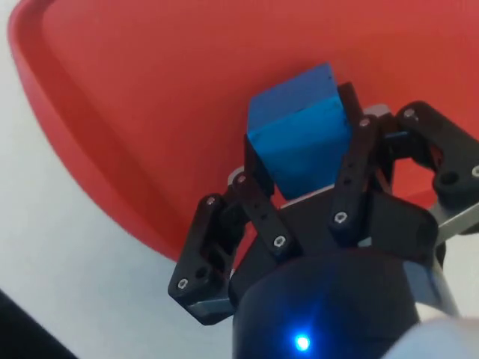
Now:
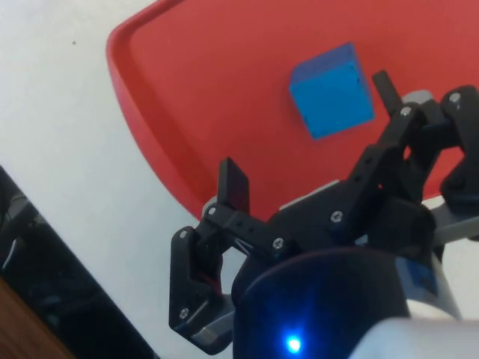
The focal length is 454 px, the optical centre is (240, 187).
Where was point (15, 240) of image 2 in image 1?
out of view
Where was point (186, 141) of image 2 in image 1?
[127, 148]
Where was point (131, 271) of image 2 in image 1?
[65, 294]
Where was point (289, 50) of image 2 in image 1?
[259, 34]
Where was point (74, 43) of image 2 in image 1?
out of view
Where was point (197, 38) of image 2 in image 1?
[134, 16]
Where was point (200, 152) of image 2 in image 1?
[145, 160]
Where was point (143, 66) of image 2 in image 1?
[61, 52]
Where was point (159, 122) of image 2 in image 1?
[88, 126]
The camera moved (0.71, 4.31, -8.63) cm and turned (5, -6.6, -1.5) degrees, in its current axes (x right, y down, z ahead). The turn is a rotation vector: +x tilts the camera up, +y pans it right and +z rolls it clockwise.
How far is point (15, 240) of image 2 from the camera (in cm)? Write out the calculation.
Match in image 1: out of view, so can't triangulate
Estimated depth ≈ 150.9 cm
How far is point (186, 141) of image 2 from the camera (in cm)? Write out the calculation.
Match in image 1: (127, 148)
Lens distortion: small
Corrected for the turn = (127, 148) rotated by (-5, 6.6, 1.5) degrees = (182, 186)
Parallax in y = 186 - 141 = 45 px
Pixels from centre = 186 - 187 = -1 px
Depth = (focal length * move down - pixels from centre * move ahead) / parallax = (454 * 4.31 - (-1) * (-8.63)) / 45 = (1956.74 - 8.63) / 45 = 1948.11 / 45 = 43.3 cm
